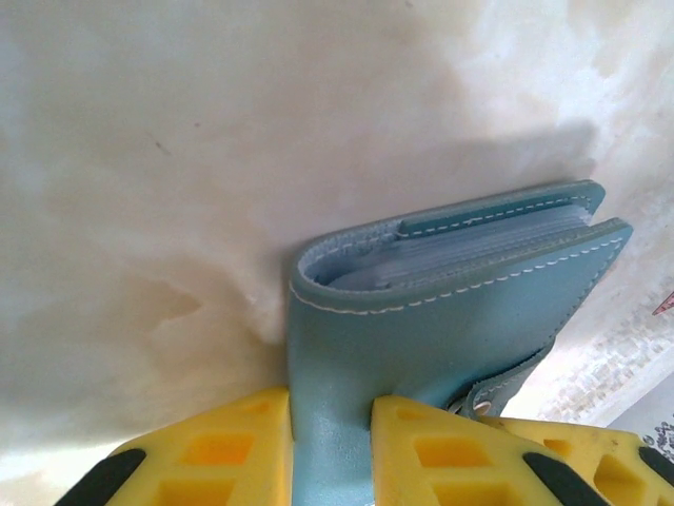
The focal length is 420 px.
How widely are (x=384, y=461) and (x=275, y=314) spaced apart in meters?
0.032

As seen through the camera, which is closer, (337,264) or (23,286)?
(23,286)

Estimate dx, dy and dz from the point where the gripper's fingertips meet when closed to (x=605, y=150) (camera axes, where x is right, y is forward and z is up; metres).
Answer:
(0.066, 0.006, 0.060)

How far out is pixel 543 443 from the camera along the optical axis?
95 millimetres

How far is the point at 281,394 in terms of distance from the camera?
0.085 metres

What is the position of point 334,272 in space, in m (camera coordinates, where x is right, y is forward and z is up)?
(0.001, 0.073, -0.003)

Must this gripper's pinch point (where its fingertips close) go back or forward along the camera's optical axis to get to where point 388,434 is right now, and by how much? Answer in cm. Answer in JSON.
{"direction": "back", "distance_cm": 2.4}

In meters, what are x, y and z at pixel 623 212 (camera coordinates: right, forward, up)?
(0.093, 0.129, 0.014)

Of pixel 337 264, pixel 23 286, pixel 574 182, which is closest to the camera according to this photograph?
pixel 23 286

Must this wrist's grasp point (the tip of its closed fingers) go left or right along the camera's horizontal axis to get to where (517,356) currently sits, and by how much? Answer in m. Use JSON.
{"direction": "right", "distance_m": 0.044}

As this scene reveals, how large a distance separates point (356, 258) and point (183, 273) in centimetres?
2.9

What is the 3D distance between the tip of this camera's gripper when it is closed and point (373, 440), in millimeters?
14

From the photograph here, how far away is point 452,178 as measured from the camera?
0.079 metres

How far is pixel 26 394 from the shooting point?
2.48 inches

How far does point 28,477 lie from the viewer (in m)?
0.075

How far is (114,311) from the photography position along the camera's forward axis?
0.200 ft

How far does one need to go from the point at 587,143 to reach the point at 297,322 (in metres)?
0.078

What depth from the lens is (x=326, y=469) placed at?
9.9 cm

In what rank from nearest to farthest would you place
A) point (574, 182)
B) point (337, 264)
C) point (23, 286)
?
point (23, 286) → point (337, 264) → point (574, 182)

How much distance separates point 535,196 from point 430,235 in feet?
0.089

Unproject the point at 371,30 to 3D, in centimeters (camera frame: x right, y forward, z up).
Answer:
(0.5, 5.2, 2.9)

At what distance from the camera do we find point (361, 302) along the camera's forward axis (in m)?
0.064

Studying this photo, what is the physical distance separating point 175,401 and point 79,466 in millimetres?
22

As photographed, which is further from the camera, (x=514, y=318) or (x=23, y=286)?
(x=514, y=318)

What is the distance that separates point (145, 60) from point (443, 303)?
53 mm

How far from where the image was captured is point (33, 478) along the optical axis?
0.249ft
